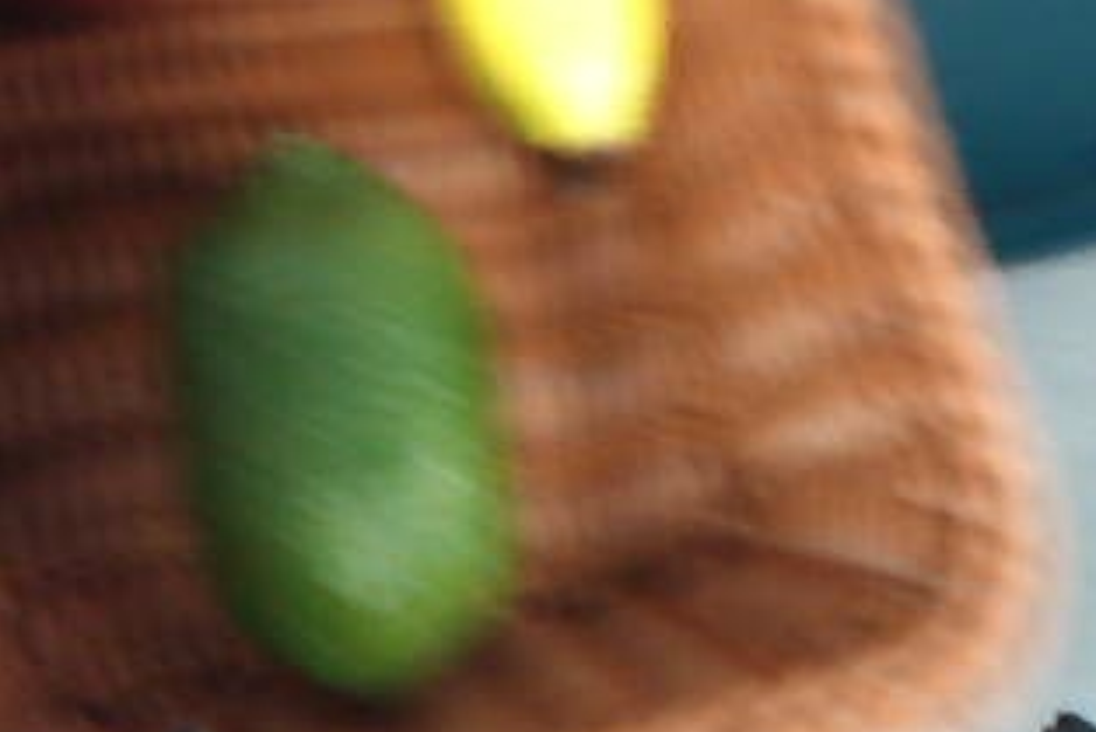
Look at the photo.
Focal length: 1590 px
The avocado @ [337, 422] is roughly 48 mm across.
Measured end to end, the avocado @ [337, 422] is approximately 88 mm.
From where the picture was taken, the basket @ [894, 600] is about 257 mm away.
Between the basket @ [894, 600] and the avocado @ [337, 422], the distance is 94 mm.
